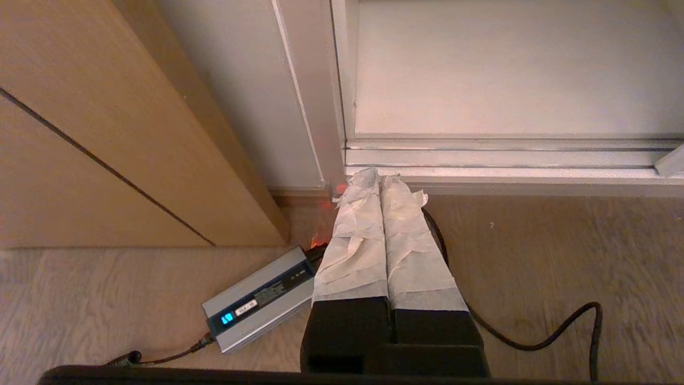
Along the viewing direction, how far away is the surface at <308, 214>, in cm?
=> around 71.6 centimetres
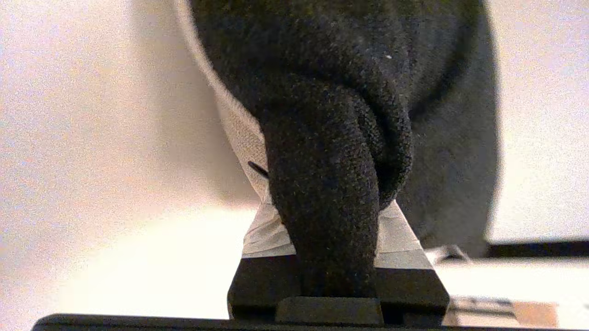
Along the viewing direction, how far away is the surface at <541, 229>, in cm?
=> around 47.5 centimetres
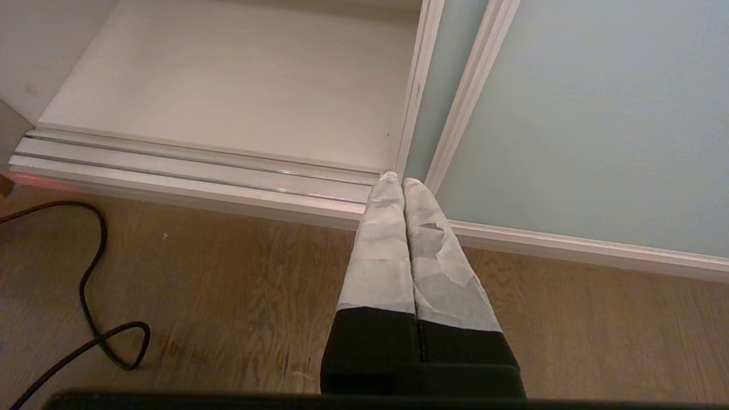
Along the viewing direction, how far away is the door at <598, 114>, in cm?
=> around 38.2 centimetres
